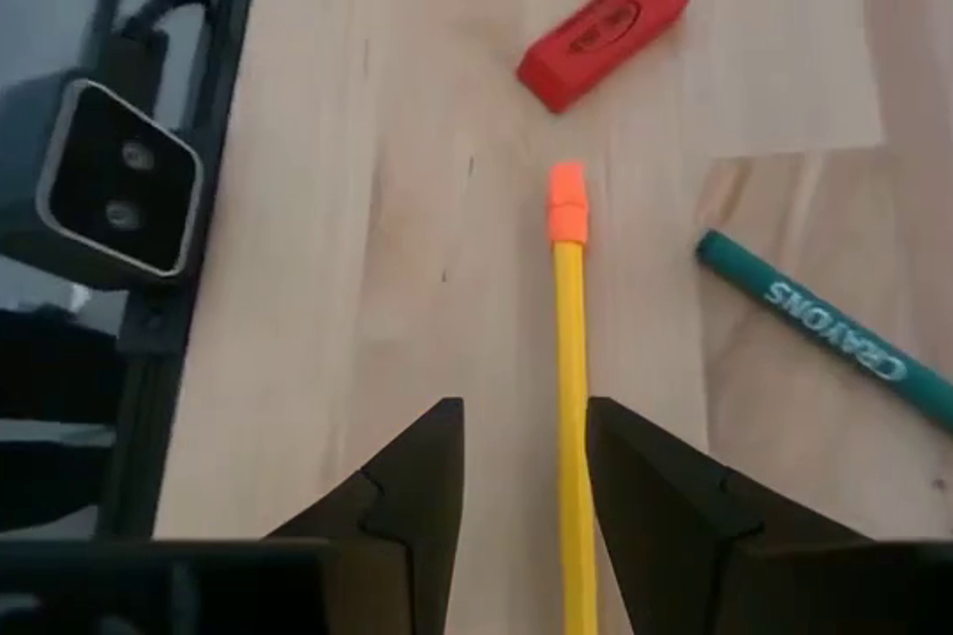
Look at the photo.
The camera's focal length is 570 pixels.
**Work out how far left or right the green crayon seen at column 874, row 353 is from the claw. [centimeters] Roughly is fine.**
8cm to the right

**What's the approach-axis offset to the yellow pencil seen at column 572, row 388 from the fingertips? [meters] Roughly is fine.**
About 0.03m

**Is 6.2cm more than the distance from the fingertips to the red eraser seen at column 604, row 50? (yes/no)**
No

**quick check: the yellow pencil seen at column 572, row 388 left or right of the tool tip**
Right

